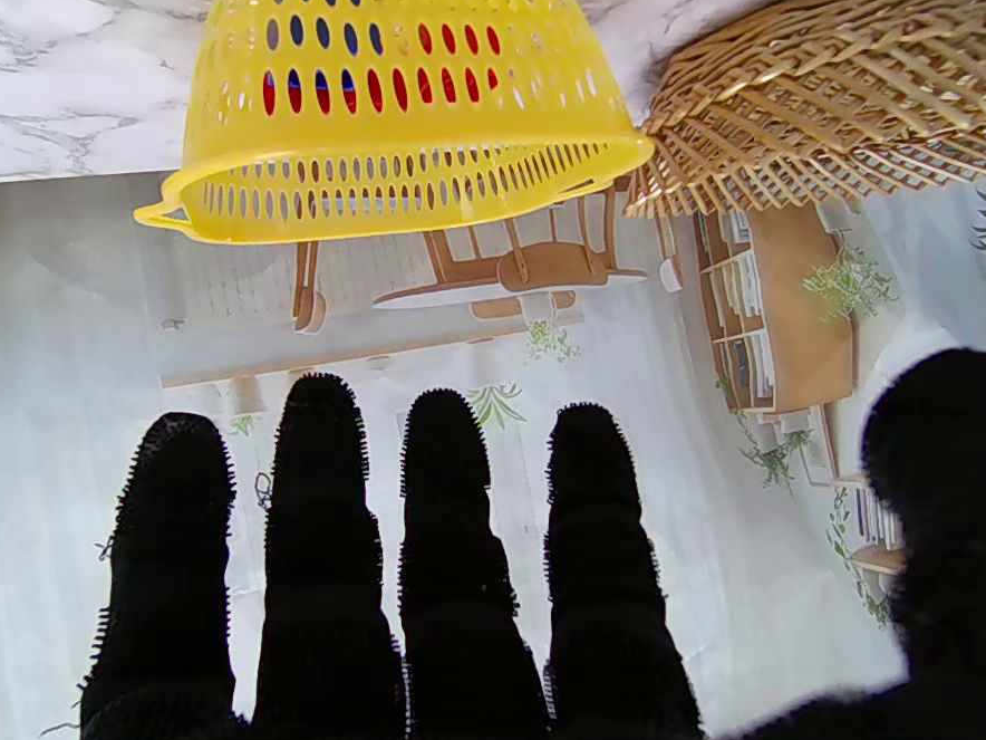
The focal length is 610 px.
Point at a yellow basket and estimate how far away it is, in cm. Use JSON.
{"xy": [411, 105], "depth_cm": 16.3}
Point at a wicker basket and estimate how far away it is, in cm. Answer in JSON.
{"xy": [930, 75], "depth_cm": 23.1}
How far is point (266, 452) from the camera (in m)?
0.632
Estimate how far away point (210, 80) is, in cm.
16.9
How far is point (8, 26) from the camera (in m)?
0.202
